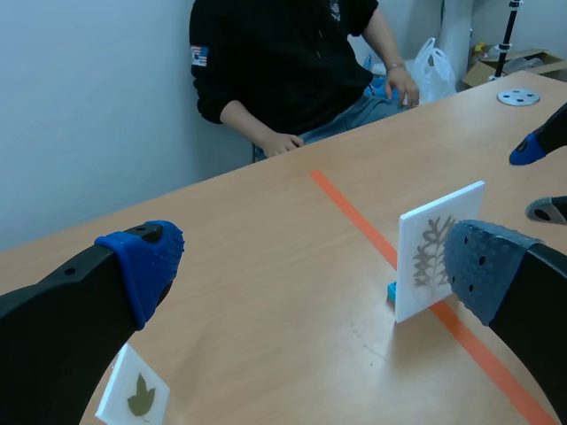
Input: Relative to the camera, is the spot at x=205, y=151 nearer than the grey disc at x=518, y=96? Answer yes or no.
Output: No
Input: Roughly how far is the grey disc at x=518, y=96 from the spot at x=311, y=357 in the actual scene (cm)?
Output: 68.1
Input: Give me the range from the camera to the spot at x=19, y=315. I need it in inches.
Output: 2.4
